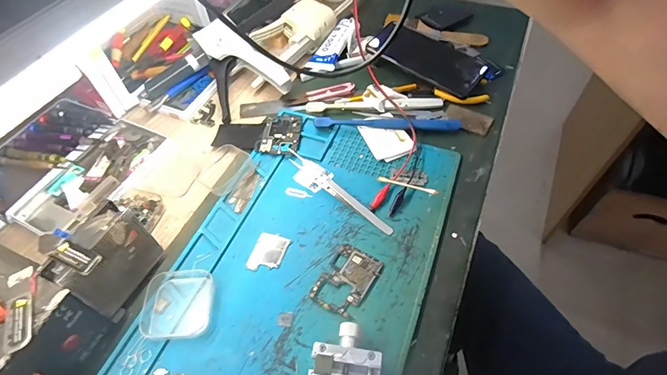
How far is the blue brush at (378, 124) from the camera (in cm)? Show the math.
Edge pixels: (313, 121), (462, 126)
True span parallel to the image plane ≈ 19.3 cm
Span in the image = √((462 - 313)² + (126 - 121)²) = 149 px
Focal length ≈ 380 px
Distance = focal length · true span / span in the image = 380 · 19.3 / 149 = 49.2 cm
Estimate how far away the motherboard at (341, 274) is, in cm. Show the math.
Edge pixels: (363, 252), (328, 311)
True span parallel to the image plane ≈ 6.8 cm
Span in the image = √((363 - 328)² + (311 - 252)²) = 69 px
Distance = focal length · true span / span in the image = 380 · 6.8 / 69 = 37.4 cm
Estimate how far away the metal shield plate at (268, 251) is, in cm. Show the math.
Edge pixels: (274, 234), (256, 270)
True span parallel to the image plane ≈ 4.3 cm
Span in the image = √((274 - 256)² + (270 - 234)²) = 40 px
Distance = focal length · true span / span in the image = 380 · 4.3 / 40 = 40.9 cm
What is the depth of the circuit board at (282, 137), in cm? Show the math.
Edge pixels: (261, 135), (301, 135)
True span parallel to the image plane ≈ 5.3 cm
Span in the image = 301 - 261 = 40 px
Distance = focal length · true span / span in the image = 380 · 5.3 / 40 = 50.4 cm
